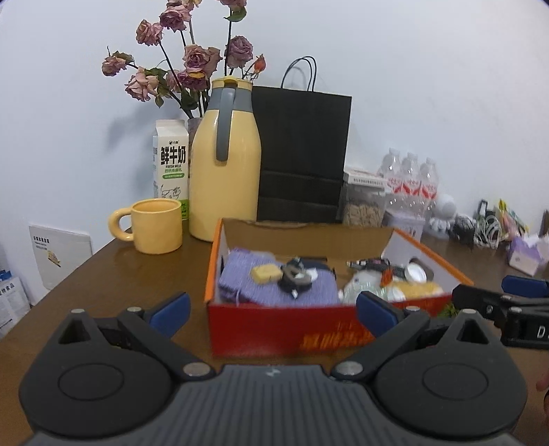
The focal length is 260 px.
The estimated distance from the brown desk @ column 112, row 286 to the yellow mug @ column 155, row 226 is five inches.
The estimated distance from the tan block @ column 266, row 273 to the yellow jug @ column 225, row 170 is nine inches.
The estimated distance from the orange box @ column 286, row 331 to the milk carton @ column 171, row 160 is eighteen inches.
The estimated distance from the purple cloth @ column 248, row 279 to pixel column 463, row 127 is thirty-two inches.
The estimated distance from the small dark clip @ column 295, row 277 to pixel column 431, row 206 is twenty-three inches.
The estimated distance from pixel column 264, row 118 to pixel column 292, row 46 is ten inches.
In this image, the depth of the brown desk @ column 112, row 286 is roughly twelve inches.
